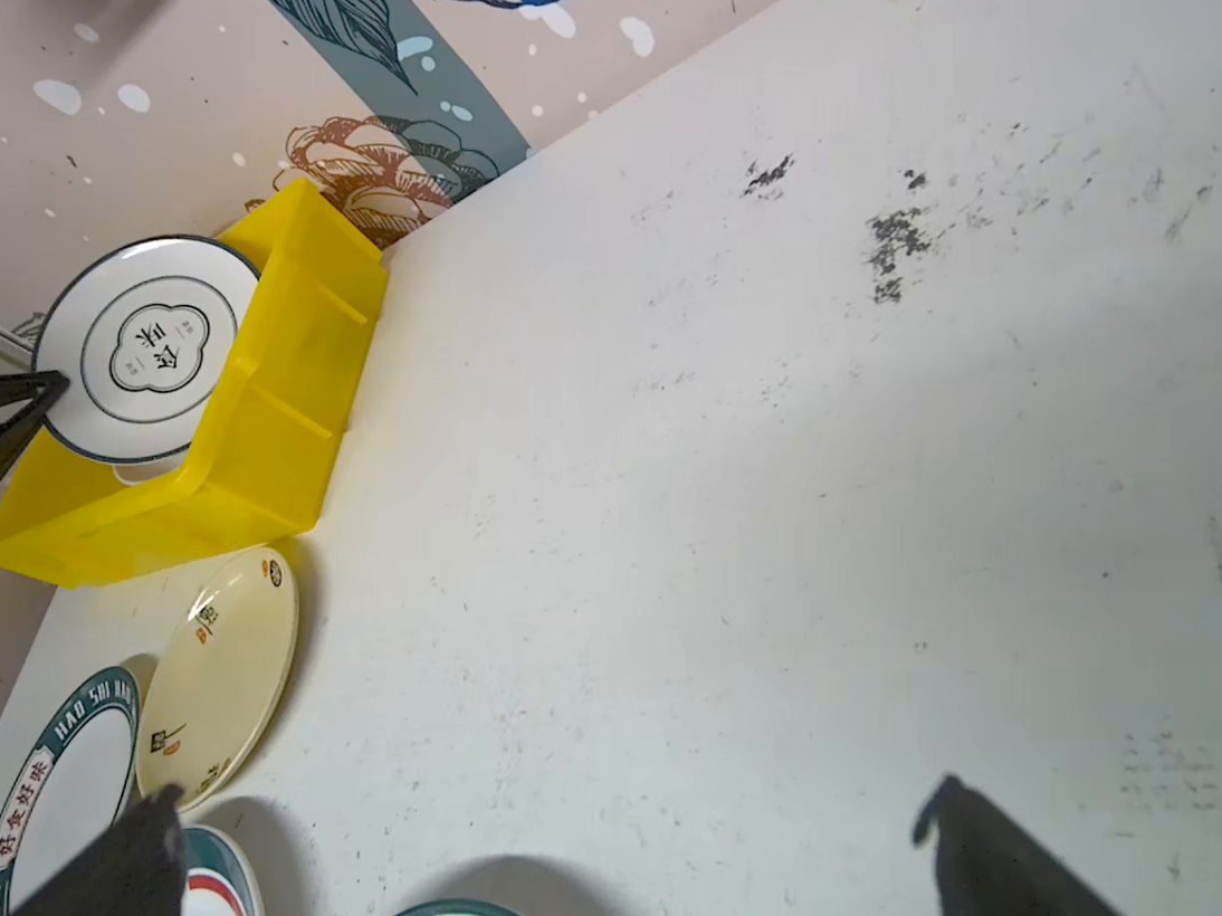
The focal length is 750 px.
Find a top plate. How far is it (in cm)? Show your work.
Location: (144, 322)
Edges: (88, 456), (178, 236)
Span in pixels = √((178 - 88)² + (456 - 236)²) = 238 px
Physical span ≈ 16.7 cm
Distance from the camera = focal length × physical span / span in pixels = 750 × 16.7 / 238 = 52.6 cm
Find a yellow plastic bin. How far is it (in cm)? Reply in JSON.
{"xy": [77, 527], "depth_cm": 52.8}
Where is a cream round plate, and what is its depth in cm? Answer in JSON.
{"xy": [234, 643], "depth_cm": 49.7}
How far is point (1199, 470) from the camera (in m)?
0.22
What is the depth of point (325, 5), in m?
0.52
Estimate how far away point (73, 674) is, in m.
0.64
